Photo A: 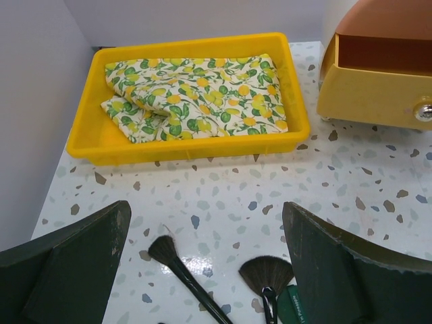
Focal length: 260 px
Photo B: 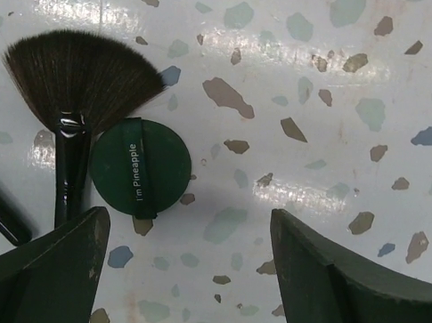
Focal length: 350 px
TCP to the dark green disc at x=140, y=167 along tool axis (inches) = 1.4
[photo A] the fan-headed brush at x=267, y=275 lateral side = right
